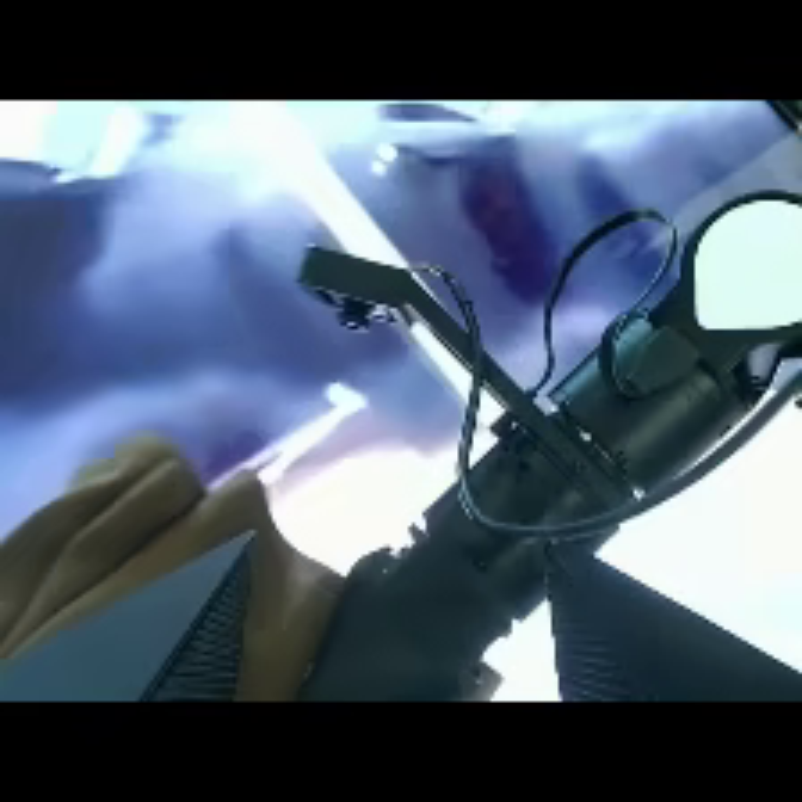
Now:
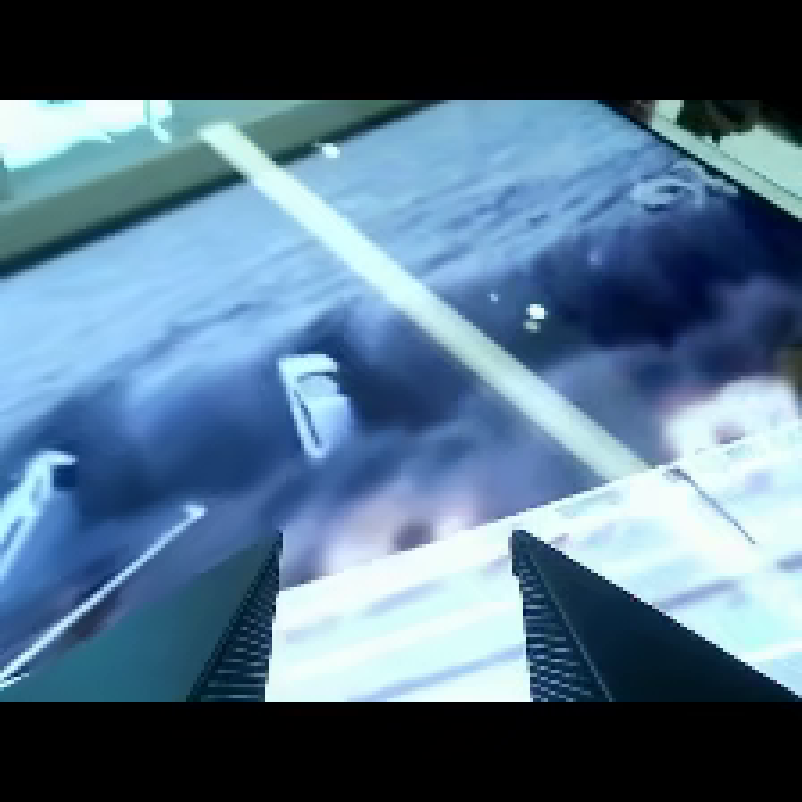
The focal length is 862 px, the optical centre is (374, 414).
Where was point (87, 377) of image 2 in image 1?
out of view
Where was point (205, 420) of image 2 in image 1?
out of view
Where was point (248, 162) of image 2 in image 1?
out of view
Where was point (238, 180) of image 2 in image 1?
out of view
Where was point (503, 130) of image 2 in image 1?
out of view
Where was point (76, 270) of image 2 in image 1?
out of view
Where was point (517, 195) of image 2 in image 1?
out of view
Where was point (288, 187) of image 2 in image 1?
out of view
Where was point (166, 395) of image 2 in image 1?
out of view
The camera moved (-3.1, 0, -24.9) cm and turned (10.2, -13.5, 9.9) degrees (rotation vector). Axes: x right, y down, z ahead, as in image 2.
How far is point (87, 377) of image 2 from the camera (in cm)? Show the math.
In image 1: out of view, so can't triangulate
Depth ≈ 68.4 cm
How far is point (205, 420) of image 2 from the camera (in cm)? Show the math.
In image 1: out of view, so can't triangulate
Depth ≈ 67.3 cm
